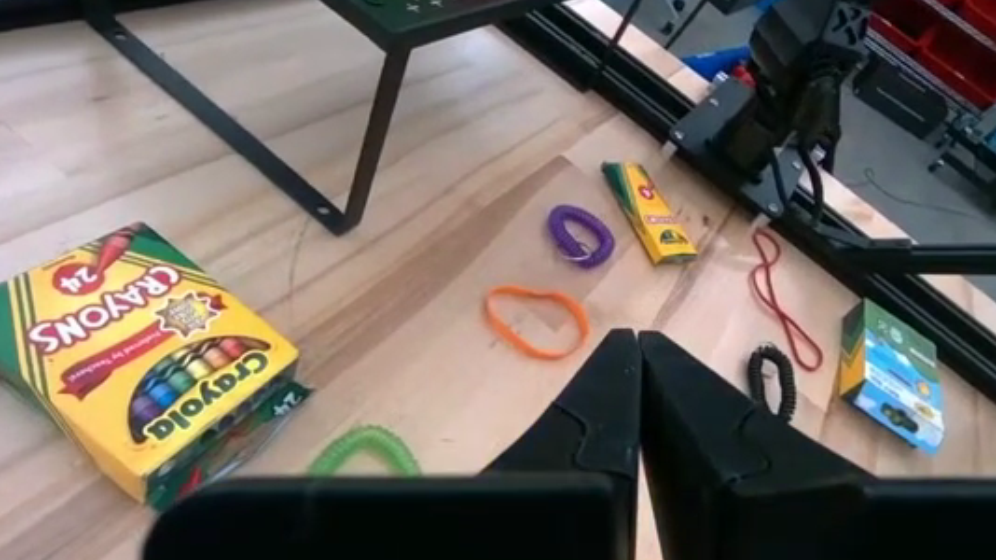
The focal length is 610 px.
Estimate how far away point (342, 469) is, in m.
0.263
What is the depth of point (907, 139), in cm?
347.1
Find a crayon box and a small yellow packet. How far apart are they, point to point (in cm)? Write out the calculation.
Crayon box: at (133, 351), depth ≈ 23.4 cm
Small yellow packet: at (648, 213), depth ≈ 46.8 cm
Offset in the image plane ≈ 23.7 cm
Depth offset = 46.8 - 23.4 = 23.4 cm
Total distance = √(offset in the image plane² + depth offset²) = √(23.7² + 23.4²) = 33.3 cm
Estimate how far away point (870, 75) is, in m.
3.471
